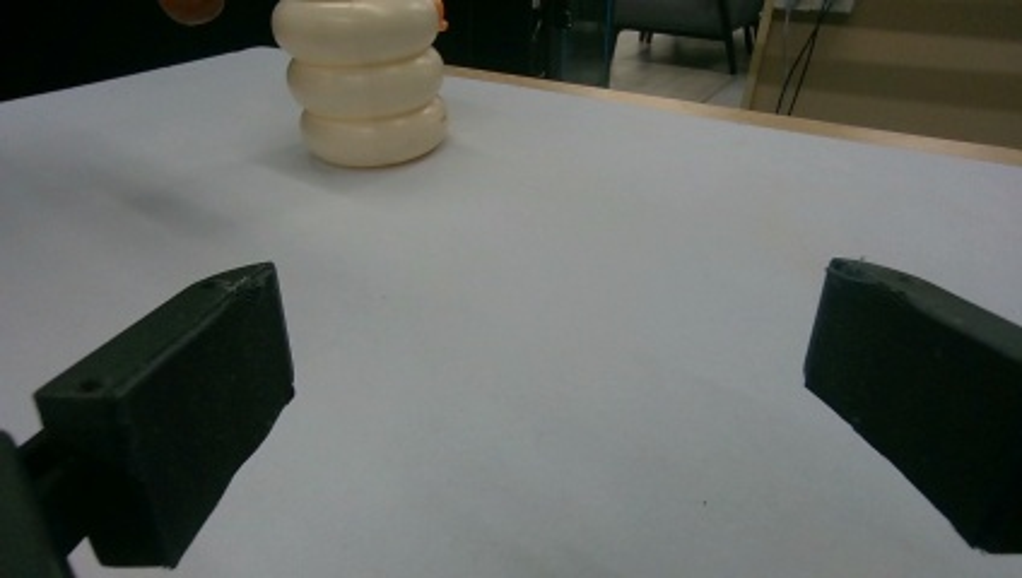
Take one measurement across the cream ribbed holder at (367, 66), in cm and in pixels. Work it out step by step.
Real size ≈ 9.5 cm
Edges: (288, 83), (439, 83)
Size in pixels = 439 − 288 = 151 px
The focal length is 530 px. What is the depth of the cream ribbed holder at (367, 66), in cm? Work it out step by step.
Depth = focal length × real size / size in pixels = 530 × 9.5 / 151 = 33.3 cm
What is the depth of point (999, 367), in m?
0.06
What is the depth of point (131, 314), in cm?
23.1
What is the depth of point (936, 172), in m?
0.32
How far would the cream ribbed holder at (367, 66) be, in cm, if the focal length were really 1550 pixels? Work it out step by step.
Depth = focal length × real size / size in pixels = 1550 × 9.5 / 151 = 97.5 cm
